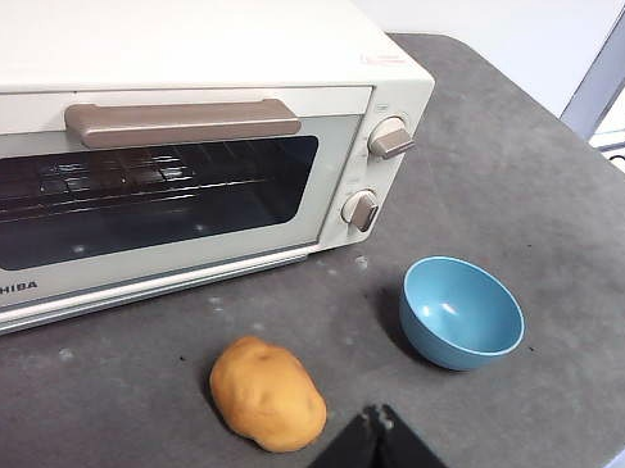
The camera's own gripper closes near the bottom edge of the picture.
The side offset from the fingertips to the potato works out to 3.0 inches left.
The potato has a depth from the camera of 15.6 inches.
